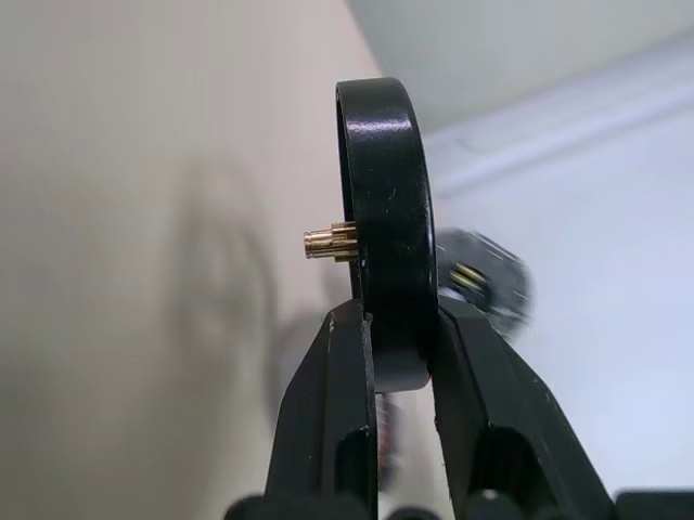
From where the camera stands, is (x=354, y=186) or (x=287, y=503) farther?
(x=354, y=186)

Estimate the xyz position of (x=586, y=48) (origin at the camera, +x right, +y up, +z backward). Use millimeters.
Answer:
(513, 464, -912)

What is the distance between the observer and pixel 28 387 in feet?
0.339

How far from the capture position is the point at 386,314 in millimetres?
89

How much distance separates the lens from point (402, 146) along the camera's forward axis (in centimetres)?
9.2

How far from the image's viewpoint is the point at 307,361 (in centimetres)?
7.8

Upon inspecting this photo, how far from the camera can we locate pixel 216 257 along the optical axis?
0.604 ft

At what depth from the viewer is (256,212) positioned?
224 mm

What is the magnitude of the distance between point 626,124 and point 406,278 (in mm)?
1067

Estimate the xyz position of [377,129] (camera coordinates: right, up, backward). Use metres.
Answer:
(0.007, 0.029, -0.094)

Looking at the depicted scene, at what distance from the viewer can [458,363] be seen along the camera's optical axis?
74 millimetres

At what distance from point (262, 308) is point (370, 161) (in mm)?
131

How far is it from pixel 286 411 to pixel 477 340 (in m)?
0.036

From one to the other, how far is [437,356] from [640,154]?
103.6cm

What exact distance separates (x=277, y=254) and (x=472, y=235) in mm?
105

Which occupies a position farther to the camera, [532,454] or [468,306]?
[468,306]

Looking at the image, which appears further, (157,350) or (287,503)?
(157,350)

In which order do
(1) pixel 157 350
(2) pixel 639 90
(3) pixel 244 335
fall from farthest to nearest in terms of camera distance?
(2) pixel 639 90 → (3) pixel 244 335 → (1) pixel 157 350

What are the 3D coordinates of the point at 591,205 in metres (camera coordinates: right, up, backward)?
(0.512, 0.122, -0.895)

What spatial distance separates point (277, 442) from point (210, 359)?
4.31 inches

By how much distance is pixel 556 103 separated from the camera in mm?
973

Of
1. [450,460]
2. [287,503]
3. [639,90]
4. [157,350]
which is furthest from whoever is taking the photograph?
[639,90]

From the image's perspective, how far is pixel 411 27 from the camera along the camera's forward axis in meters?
0.854
